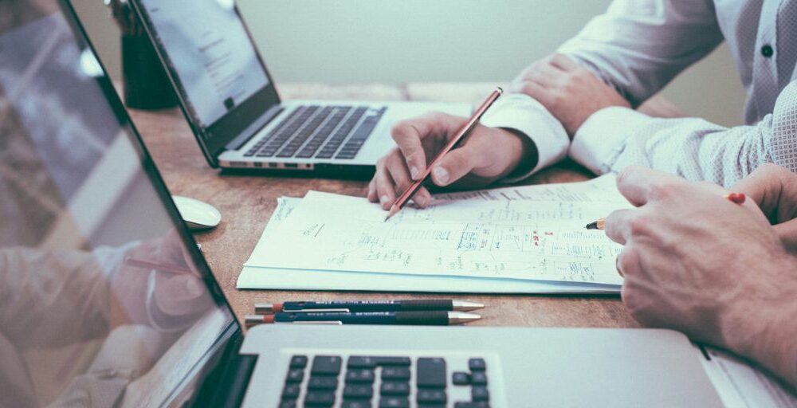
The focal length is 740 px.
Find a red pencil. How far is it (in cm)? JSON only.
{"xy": [444, 151], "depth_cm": 60.6}
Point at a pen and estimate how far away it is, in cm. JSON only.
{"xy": [367, 318], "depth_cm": 44.6}
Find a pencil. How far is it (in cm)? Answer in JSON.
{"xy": [728, 196], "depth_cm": 45.5}
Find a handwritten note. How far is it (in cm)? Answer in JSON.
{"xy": [453, 233], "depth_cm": 54.3}
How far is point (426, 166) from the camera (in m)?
0.612
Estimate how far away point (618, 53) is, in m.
0.826
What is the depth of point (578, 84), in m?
0.763
